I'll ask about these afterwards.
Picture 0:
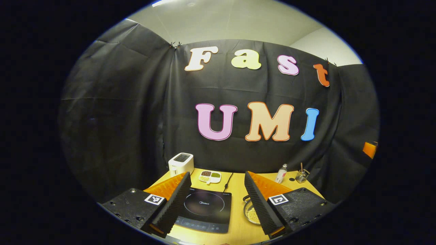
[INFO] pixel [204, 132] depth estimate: 0.802 m.
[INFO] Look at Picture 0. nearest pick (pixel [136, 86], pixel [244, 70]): Pixel [136, 86].
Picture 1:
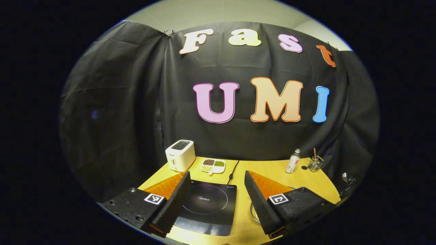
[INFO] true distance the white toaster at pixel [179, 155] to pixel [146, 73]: 0.687 m.
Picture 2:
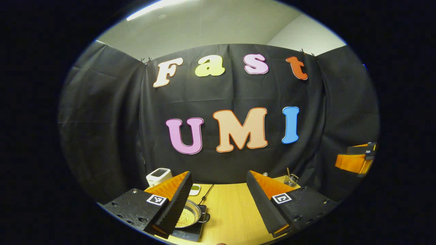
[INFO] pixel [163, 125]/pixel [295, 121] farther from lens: Pixel [163, 125].
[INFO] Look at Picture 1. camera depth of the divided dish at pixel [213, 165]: 0.666 m.
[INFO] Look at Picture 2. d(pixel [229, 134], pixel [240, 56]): 0.679 m.
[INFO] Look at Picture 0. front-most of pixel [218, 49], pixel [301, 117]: Pixel [301, 117].
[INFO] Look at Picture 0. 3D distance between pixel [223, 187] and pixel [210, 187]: 0.085 m.
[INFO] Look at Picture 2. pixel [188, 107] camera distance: 0.734 m.
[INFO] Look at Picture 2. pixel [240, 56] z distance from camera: 0.685 m.
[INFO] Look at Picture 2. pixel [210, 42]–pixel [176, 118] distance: 0.878 m.
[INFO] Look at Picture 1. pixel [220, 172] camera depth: 0.606 m.
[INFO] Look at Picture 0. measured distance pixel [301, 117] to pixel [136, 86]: 1.207 m.
